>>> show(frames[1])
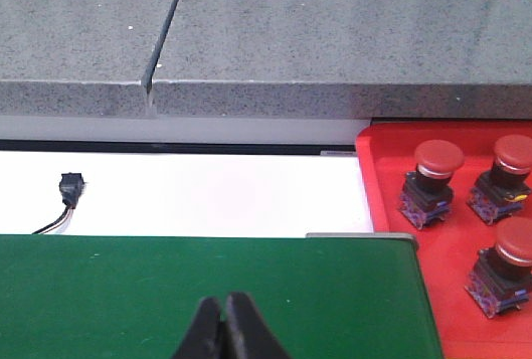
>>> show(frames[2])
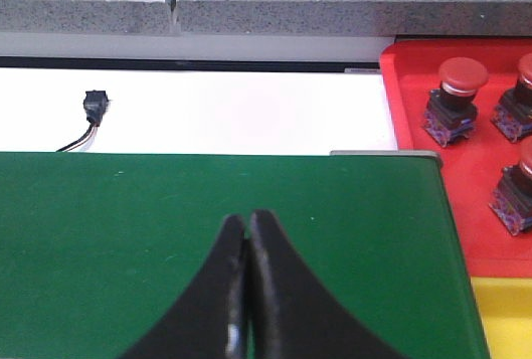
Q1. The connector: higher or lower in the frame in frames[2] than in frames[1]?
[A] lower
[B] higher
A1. B

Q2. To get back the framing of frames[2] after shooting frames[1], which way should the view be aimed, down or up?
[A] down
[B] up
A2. A

